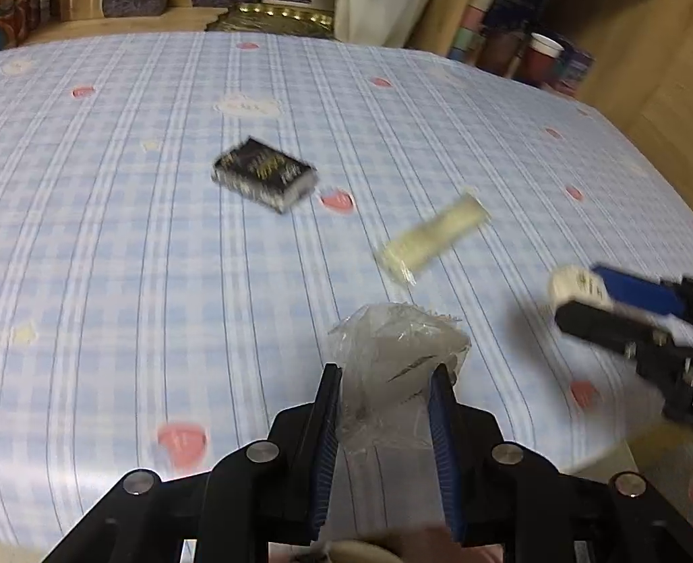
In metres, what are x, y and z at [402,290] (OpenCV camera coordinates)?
(0.036, 0.006, 0.269)

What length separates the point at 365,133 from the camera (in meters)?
0.382

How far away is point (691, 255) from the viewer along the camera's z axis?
0.425m

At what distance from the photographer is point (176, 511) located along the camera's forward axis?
0.070m

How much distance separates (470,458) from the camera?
78 millimetres

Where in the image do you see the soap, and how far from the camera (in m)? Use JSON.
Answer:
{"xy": [578, 285], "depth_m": 0.178}

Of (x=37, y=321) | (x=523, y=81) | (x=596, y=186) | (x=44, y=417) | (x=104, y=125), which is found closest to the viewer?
(x=44, y=417)

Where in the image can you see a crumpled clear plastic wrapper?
(396,359)

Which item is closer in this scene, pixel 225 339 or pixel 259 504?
pixel 259 504

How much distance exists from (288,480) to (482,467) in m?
0.039

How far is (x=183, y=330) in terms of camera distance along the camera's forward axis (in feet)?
0.709

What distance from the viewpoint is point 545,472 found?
6.7cm

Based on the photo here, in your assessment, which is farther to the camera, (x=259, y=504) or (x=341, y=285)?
(x=341, y=285)

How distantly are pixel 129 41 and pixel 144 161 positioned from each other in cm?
29.1

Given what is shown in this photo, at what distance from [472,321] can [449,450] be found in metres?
0.192

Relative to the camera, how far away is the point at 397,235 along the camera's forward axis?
30.0cm

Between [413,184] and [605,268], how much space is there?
18.8cm

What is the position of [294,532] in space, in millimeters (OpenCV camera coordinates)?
(-11, 48, 69)

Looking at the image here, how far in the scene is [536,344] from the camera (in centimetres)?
26.5
